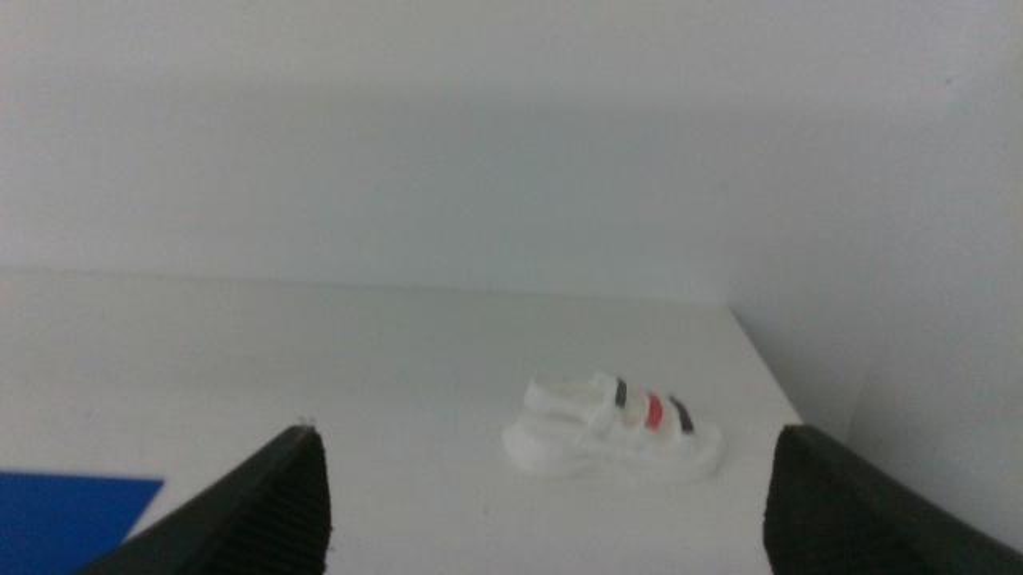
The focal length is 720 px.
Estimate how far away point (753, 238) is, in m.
0.64
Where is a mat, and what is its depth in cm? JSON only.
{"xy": [72, 519], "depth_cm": 36.2}
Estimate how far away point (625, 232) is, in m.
0.63
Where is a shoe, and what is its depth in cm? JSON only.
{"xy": [616, 430], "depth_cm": 40.3}
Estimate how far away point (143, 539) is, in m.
0.08
